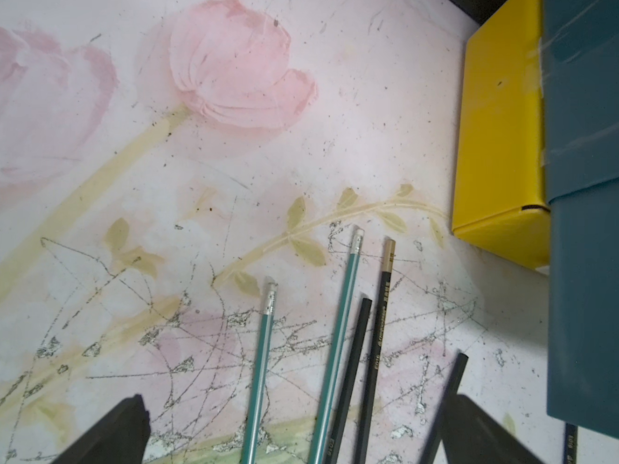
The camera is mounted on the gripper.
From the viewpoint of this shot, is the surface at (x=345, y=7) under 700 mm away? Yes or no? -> yes
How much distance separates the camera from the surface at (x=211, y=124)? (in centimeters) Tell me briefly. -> The surface at (x=211, y=124) lies at roughly 21.9 cm from the camera.
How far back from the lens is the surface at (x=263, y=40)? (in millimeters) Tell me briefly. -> Looking through the camera, the surface at (x=263, y=40) is about 252 mm away.
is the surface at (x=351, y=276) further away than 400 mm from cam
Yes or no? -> no
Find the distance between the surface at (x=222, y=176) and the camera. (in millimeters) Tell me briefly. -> The estimated depth of the surface at (x=222, y=176) from the camera is 213 mm.
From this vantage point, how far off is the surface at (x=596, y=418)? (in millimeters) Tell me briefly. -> Seen from the camera, the surface at (x=596, y=418) lies at a depth of 155 mm.
